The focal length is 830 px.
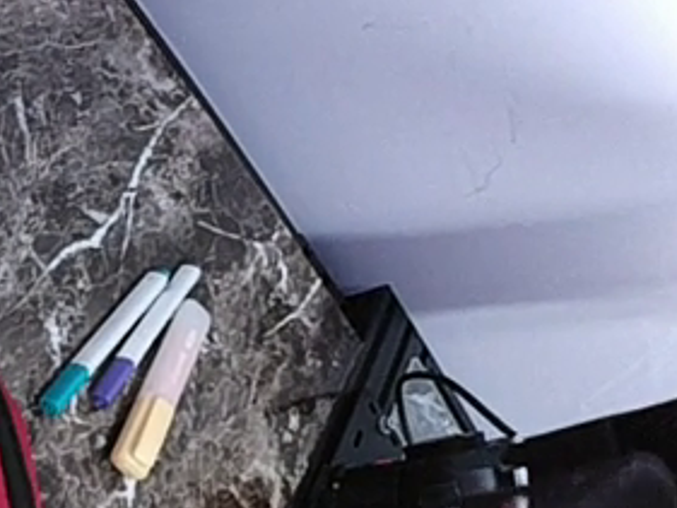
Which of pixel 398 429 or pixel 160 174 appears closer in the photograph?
pixel 160 174

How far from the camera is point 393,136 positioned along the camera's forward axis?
63.1 cm

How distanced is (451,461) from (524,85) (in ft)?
0.882

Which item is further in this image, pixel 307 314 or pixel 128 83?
pixel 307 314

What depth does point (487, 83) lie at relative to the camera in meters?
0.585

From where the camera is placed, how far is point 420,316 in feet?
2.368

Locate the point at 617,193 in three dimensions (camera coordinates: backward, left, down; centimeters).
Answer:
(-60.4, -21.2, -4.9)

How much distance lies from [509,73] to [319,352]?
0.803ft

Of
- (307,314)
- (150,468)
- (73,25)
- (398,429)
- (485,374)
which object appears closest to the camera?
(150,468)

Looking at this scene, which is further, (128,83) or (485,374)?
(485,374)

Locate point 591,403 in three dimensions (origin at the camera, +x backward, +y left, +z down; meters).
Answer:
(-0.722, -0.232, 0.128)

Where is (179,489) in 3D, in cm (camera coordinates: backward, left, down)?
(-44.7, 8.9, 13.3)

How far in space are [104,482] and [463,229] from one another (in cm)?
36.6

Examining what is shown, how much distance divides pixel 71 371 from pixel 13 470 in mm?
157

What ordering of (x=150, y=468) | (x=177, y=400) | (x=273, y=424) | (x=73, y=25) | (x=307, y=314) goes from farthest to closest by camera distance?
(x=307, y=314) > (x=273, y=424) > (x=73, y=25) > (x=177, y=400) > (x=150, y=468)

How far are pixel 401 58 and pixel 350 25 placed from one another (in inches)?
1.71

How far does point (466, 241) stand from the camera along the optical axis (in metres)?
0.665

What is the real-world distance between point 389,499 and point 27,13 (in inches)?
14.79

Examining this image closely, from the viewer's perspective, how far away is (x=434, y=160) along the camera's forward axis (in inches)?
24.85

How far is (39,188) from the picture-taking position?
1.407 feet

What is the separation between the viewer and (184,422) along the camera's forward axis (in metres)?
0.466

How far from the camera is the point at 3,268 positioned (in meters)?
0.392

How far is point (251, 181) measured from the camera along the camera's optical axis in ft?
1.948
